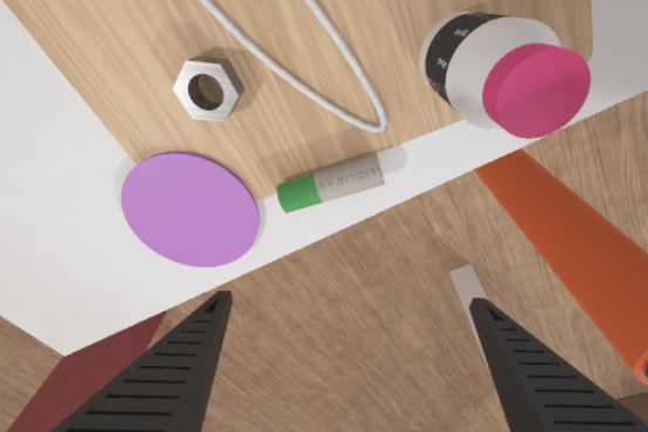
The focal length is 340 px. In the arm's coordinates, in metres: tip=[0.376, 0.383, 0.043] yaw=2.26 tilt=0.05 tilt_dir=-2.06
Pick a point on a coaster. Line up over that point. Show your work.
Coaster: at (189, 208)
Spot straight below the gripper: (343, 134)
Error right in the picture ~ -0.109 m
Error up in the picture ~ -0.060 m
Picture right, in the arm's axes = (cos(yaw), sin(yaw)) = (cos(2.26), sin(2.26)) = (-0.636, 0.772)
Picture up, in the arm's axes = (-sin(yaw), cos(yaw)) = (-0.772, -0.636)
Move = error right * picture right + error up * picture up = -0.109 * (-0.636, 0.772) + (-0.060) * (-0.772, -0.636) = (0.116, -0.046) m
Goal = tip + move = (0.376, 0.383) + (0.116, -0.046) = (0.492, 0.337) m
Distance to move = sqrt(0.116**2 + (-0.046)**2) = 0.125 m
Lined up before the move (within 0.02 m)? 0.125 >= 0.02, so no
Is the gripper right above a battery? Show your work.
Battery: at (331, 184)
Spot straight below the gripper: (343, 134)
Error right in the picture ~ -0.007 m
Error up in the picture ~ -0.027 m
Picture right, in the arm's axes = (cos(yaw), sin(yaw)) = (cos(2.26), sin(2.26)) = (-0.636, 0.772)
Picture up, in the arm's axes = (-sin(yaw), cos(yaw)) = (-0.772, -0.636)
Move = error right * picture right + error up * picture up = -0.007 * (-0.636, 0.772) + (-0.027) * (-0.772, -0.636) = (0.025, 0.012) m
Goal = tip + move = (0.376, 0.383) + (0.025, 0.012) = (0.401, 0.395) m
Distance to move = sqrt(0.025**2 + 0.012**2) = 0.028 m
Lined up (within 0.02 m)? 0.028 >= 0.02, so no
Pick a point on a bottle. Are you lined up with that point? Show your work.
Bottle: at (505, 73)
Spot straight below the gripper: (343, 134)
Error right in the picture ~ 0.049 m
Error up in the picture ~ 0.056 m
Picture right, in the arm's axes = (cos(yaw), sin(yaw)) = (cos(2.26), sin(2.26)) = (-0.636, 0.772)
Picture up, in the arm's axes = (-sin(yaw), cos(yaw)) = (-0.772, -0.636)
Move = error right * picture right + error up * picture up = 0.049 * (-0.636, 0.772) + 0.056 * (-0.772, -0.636) = (-0.074, 0.002) m
Goal = tip + move = (0.376, 0.383) + (-0.074, 0.002) = (0.302, 0.385) m
Distance to move = sqrt((-0.074)**2 + 0.002**2) = 0.074 m
Lined up (within 0.02 m)? 0.074 >= 0.02, so no
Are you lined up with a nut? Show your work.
Nut: at (196, 98)
Spot straight below the gripper: (343, 134)
Error right in the picture ~ -0.089 m
Error up in the picture ~ 0.021 m
Picture right, in the arm's axes = (cos(yaw), sin(yaw)) = (cos(2.26), sin(2.26)) = (-0.636, 0.772)
Picture up, in the arm's axes = (-sin(yaw), cos(yaw)) = (-0.772, -0.636)
Move = error right * picture right + error up * picture up = -0.089 * (-0.636, 0.772) + 0.021 * (-0.772, -0.636) = (0.040, -0.082) m
Goal = tip + move = (0.376, 0.383) + (0.040, -0.082) = (0.416, 0.301) m
Distance to move = sqrt(0.040**2 + (-0.082)**2) = 0.091 m
Lined up (within 0.02 m)? 0.091 >= 0.02, so no
